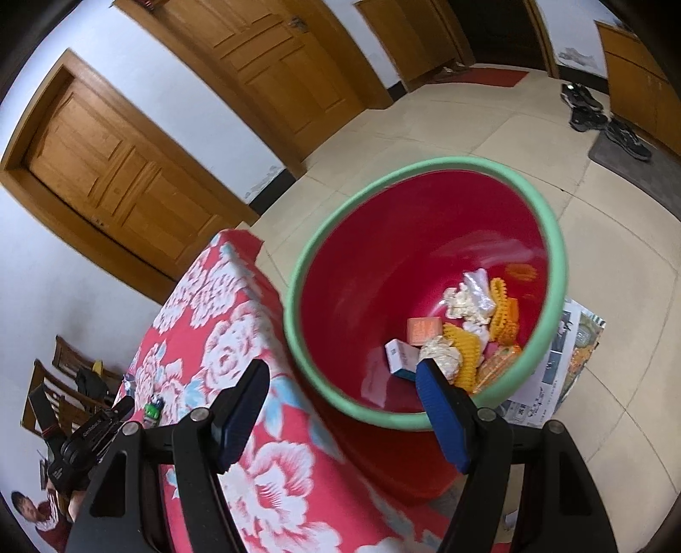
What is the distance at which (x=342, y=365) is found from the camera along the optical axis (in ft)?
0.941

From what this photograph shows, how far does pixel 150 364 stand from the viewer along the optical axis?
34.1 centimetres

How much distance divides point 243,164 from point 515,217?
5.344ft

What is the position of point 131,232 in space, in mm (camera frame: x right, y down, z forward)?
(-1551, -469, 1429)

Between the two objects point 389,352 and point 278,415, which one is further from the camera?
point 389,352

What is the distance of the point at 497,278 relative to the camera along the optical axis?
1.059 feet

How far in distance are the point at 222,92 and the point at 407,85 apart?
53.60 inches

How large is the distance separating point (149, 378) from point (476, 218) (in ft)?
1.679

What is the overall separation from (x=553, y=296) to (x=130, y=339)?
2.402 meters

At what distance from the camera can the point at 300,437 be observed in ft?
0.466

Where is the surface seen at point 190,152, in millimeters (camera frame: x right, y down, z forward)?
(-890, -845, 1186)

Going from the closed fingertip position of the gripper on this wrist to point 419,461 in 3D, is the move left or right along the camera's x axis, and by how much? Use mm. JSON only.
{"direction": "right", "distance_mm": 71}

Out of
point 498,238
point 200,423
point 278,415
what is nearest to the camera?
point 200,423

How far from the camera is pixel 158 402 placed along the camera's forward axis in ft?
0.837

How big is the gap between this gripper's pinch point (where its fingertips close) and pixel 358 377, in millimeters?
187

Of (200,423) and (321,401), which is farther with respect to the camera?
(321,401)

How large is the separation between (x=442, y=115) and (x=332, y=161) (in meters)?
0.763

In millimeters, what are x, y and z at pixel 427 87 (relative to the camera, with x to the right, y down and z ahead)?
(668, -1629, 1475)

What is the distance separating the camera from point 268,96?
135.5 centimetres

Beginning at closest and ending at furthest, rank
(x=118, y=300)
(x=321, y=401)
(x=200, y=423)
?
(x=200, y=423), (x=321, y=401), (x=118, y=300)

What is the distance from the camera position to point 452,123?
1.101m

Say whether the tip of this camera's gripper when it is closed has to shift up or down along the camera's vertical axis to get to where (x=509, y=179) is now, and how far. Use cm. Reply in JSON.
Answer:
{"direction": "up", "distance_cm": 12.6}

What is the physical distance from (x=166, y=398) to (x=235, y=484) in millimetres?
184

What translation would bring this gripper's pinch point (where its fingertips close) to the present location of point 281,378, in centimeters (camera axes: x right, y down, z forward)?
(-4.3, 2.1, 4.5)

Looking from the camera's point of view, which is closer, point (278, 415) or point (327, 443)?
point (327, 443)

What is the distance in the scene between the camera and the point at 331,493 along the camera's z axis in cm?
11.4

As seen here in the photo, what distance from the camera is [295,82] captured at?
137.6cm
